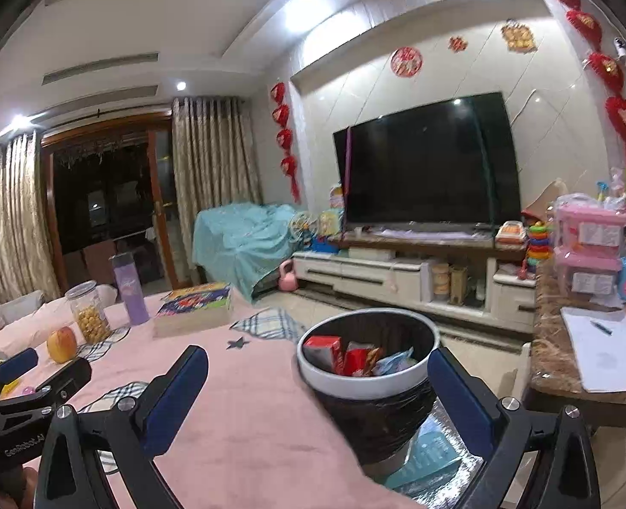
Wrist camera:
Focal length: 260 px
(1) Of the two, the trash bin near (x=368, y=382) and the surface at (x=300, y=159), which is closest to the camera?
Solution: trash bin near (x=368, y=382)
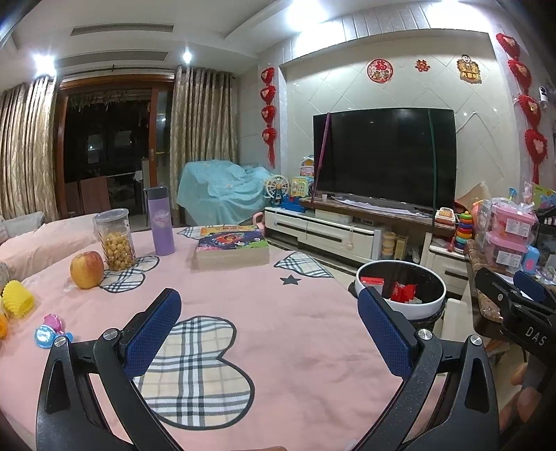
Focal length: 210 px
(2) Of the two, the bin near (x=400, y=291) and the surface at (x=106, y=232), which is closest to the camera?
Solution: bin near (x=400, y=291)
